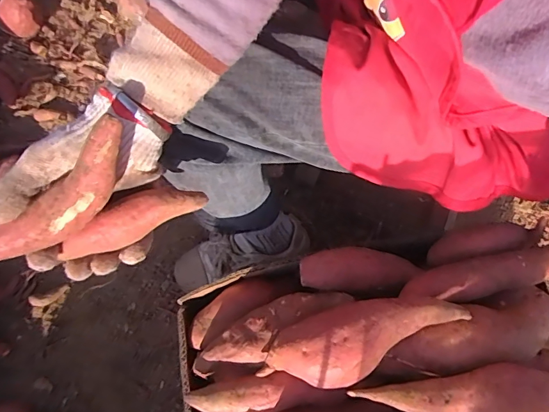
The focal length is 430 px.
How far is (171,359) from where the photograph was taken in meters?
0.708

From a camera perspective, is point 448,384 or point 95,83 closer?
point 448,384

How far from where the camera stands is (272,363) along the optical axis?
39.8cm

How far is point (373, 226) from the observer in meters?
0.762

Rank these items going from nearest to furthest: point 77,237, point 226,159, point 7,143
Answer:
point 77,237 < point 226,159 < point 7,143

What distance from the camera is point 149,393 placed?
692mm

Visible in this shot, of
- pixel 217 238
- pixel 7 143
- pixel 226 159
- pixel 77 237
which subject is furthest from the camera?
pixel 7 143

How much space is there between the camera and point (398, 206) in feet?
2.546

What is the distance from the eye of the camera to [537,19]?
0.180 meters

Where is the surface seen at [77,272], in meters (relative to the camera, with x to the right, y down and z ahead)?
(-0.174, 0.059, 0.380)

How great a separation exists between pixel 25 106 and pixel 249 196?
572 mm

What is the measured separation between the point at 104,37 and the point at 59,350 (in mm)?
610

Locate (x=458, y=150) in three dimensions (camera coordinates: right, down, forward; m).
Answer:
(0.160, -0.048, 0.367)

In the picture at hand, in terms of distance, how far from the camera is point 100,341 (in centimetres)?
71.5

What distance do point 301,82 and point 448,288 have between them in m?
0.246

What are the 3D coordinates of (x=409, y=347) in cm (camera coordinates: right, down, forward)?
(13.3, 14.0, 41.1)

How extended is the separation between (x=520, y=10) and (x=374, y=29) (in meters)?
0.220

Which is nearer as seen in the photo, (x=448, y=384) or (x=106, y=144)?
(x=106, y=144)

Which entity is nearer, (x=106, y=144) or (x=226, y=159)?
(x=106, y=144)

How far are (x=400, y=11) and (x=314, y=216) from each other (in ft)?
1.520

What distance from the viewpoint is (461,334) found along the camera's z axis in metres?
0.391

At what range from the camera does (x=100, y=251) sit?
1.210 feet

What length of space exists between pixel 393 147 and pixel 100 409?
24.38 inches
